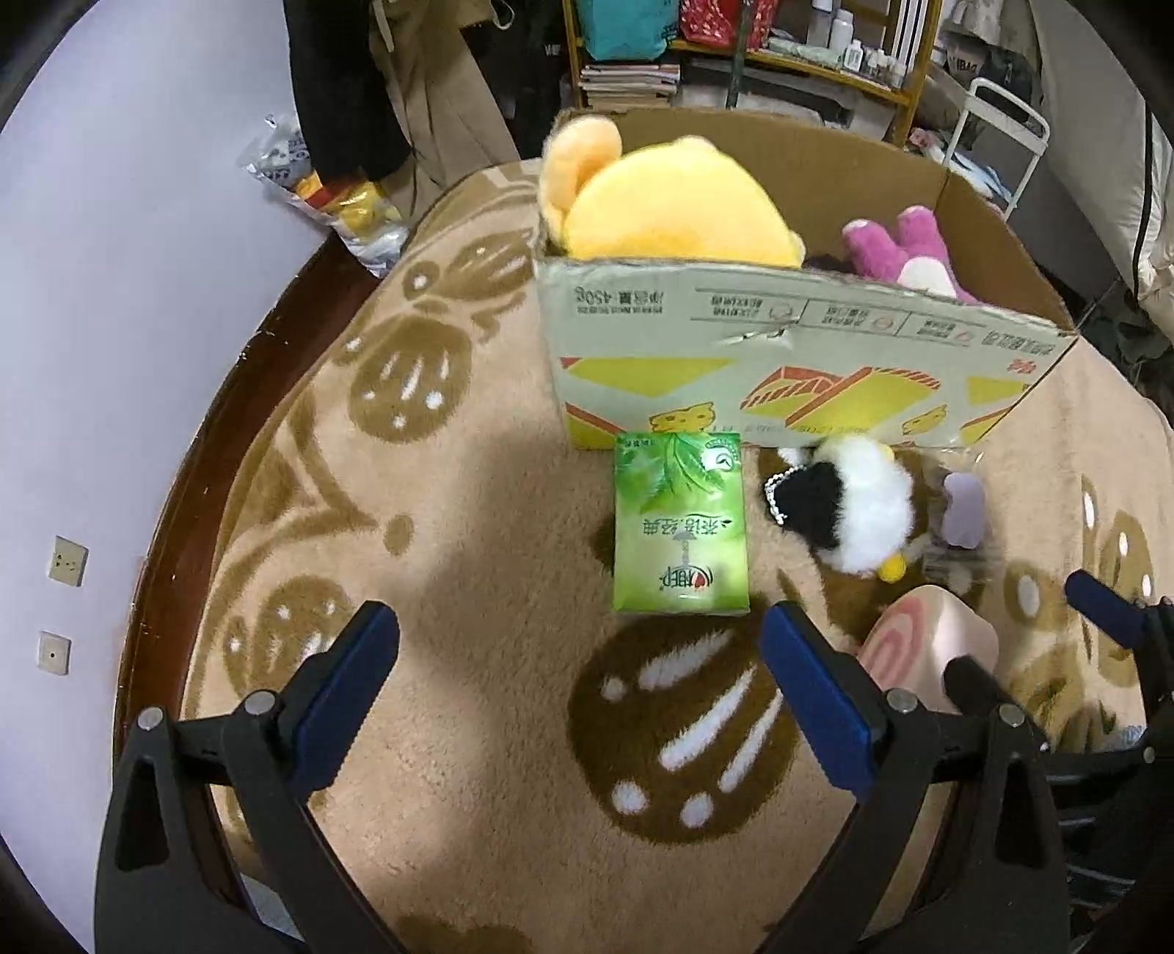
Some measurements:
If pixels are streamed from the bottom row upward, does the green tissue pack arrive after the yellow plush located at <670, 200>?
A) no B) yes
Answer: A
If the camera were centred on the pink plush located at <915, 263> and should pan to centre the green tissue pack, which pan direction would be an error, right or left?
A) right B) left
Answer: A
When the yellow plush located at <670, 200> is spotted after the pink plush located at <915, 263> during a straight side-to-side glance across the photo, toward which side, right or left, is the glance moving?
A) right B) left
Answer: B
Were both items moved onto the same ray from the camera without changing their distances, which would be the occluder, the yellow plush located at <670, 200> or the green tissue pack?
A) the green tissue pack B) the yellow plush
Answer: B
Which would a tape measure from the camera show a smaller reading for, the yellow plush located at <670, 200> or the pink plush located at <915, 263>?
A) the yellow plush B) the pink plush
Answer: A
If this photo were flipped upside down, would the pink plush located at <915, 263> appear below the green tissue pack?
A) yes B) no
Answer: A
